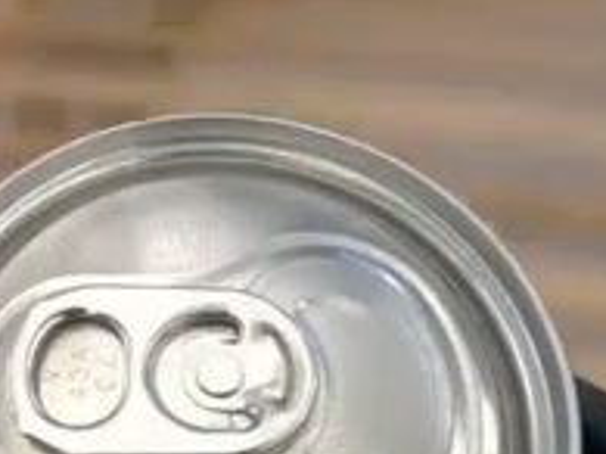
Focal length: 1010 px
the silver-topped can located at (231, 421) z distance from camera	3.1 inches
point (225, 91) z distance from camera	11.6 inches
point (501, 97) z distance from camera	11.3 inches
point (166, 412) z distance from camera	3.1 inches
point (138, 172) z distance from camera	3.5 inches
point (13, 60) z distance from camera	12.1 inches
